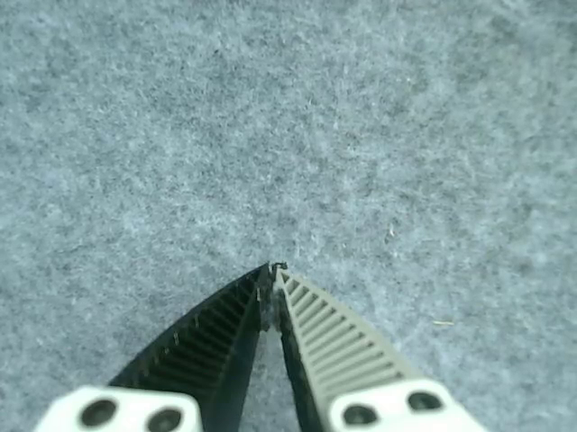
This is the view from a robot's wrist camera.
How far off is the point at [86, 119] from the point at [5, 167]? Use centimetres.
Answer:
3.2
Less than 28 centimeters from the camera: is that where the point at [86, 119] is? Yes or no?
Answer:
Yes.
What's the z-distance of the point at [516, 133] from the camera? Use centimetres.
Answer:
11.9
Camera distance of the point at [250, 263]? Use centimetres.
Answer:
12.9
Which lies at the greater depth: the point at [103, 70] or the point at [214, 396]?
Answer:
point at [103, 70]
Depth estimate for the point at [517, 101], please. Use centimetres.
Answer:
11.8
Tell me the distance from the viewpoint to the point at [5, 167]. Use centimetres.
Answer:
13.3
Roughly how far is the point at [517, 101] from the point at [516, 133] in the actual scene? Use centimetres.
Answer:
0.9
